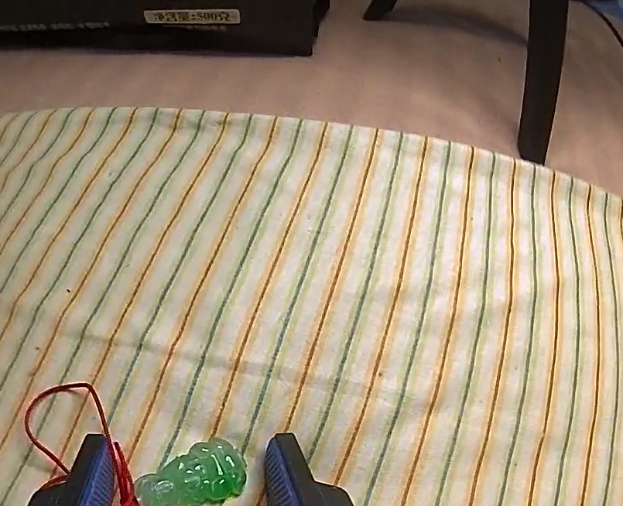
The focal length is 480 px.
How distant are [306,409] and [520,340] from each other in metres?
0.072

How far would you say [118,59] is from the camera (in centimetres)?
21.6

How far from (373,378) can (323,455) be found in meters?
0.025

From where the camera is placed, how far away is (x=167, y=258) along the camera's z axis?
14.5 cm

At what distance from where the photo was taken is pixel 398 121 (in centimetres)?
19.8

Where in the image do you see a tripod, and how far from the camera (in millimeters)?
(539, 3), 167 millimeters

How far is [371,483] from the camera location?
0.366 feet

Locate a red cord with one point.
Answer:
(60,413)

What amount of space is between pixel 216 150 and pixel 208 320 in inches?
2.77

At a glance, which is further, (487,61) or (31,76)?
(487,61)

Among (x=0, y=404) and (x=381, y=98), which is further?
(x=381, y=98)

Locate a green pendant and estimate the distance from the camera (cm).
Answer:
[196, 476], 10.7 cm

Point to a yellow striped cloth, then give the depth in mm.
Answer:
(276, 289), 141 mm

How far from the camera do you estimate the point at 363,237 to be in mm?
154

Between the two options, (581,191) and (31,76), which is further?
(31,76)

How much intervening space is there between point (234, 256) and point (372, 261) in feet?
0.141

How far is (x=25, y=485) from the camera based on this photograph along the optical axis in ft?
0.329

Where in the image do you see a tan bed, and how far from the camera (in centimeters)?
(394, 65), 22.5 centimeters

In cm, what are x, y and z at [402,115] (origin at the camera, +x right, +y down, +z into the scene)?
(4.1, -6.0, 20.0)

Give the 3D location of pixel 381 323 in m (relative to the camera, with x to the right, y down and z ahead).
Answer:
(0.021, 0.020, 0.138)

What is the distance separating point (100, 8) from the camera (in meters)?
0.203

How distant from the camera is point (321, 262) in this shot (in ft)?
0.484
